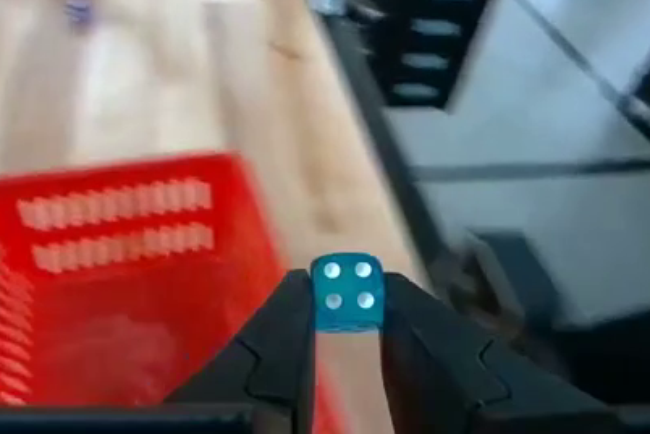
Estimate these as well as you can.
- estimated width of the small teal die located at x=348, y=285: 13 millimeters
- camera-to-red basket distance: 251 millimeters
